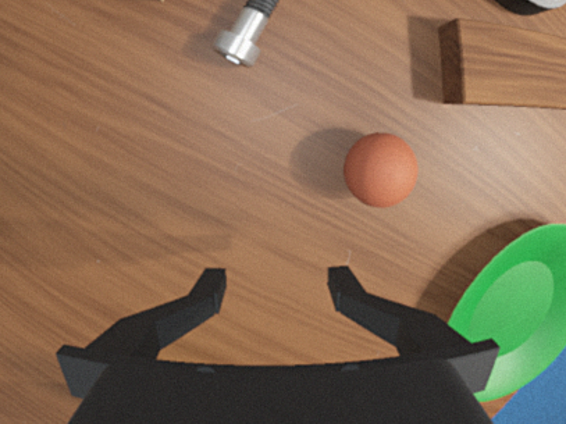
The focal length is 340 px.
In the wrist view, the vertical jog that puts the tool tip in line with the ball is 5 cm up.
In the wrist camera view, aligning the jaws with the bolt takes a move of 1 cm to the left and 12 cm up.
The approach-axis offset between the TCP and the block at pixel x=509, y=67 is 3 cm.
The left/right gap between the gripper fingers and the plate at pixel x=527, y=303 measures 20 cm to the right.
